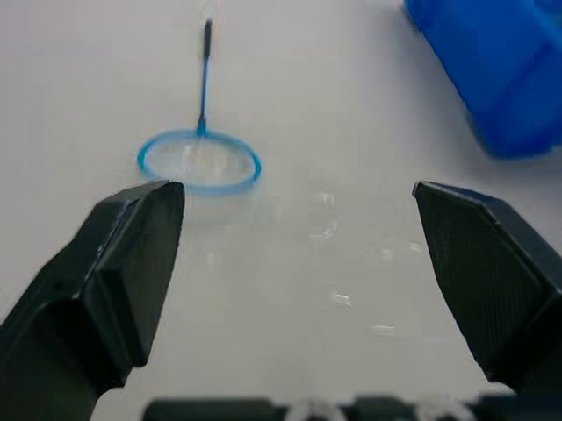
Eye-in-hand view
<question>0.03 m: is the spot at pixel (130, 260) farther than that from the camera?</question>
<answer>yes</answer>
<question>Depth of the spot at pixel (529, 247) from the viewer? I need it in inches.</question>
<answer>Looks like 2.4 in.</answer>
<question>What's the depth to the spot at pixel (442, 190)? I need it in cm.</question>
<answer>It's 8.5 cm away.</answer>
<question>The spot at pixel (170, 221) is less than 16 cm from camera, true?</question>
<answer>yes</answer>
